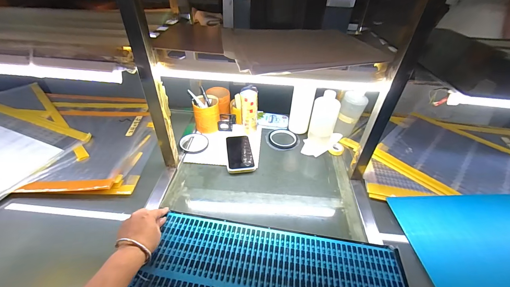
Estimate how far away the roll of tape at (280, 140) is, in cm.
74.6
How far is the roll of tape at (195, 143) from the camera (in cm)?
72.1
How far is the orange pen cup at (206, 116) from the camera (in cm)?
75.3
